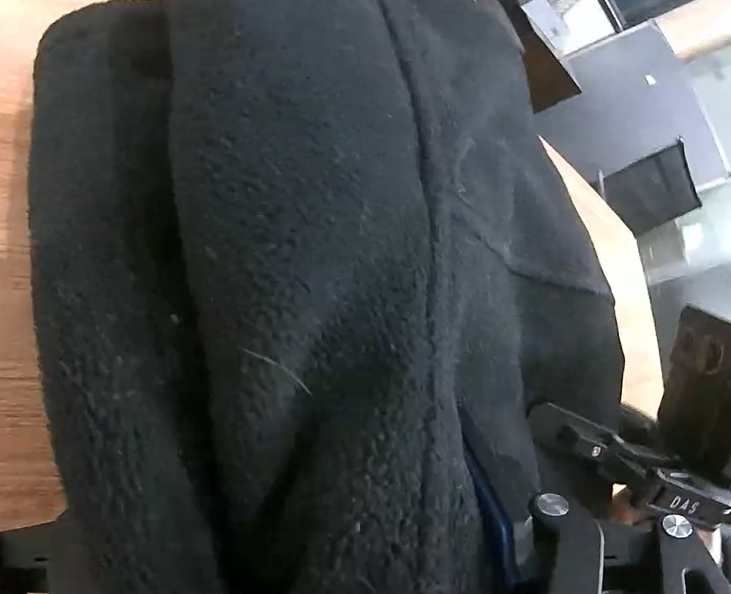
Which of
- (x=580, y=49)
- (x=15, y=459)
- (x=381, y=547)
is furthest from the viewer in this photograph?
(x=580, y=49)

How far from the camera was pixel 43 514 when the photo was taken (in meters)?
0.104

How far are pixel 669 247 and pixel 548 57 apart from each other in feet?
3.752

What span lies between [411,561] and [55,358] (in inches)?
2.74

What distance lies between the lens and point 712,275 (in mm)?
1744

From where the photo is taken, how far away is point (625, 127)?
1883mm

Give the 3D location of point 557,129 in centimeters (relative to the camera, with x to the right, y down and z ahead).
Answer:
(103.7, -88.2, 213.6)

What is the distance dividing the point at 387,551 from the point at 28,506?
0.118 meters

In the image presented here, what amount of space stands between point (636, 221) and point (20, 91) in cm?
205.1

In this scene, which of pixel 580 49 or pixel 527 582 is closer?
pixel 527 582

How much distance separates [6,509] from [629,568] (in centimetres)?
16.6

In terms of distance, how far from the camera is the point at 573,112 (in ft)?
6.806

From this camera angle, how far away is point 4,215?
0.119 metres

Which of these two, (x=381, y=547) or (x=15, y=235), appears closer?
(x=381, y=547)

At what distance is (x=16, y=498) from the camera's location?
99mm

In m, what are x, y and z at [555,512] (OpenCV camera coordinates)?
(0.038, 0.042, 0.076)

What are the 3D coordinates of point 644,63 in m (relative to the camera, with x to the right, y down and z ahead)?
(1.472, -1.197, 1.781)

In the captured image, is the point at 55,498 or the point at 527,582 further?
the point at 55,498

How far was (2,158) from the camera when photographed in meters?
0.121

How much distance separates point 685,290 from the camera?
6.028 ft

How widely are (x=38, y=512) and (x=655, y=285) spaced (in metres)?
2.432

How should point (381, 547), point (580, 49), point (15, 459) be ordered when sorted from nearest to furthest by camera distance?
1. point (381, 547)
2. point (15, 459)
3. point (580, 49)

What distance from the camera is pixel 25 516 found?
0.099 meters
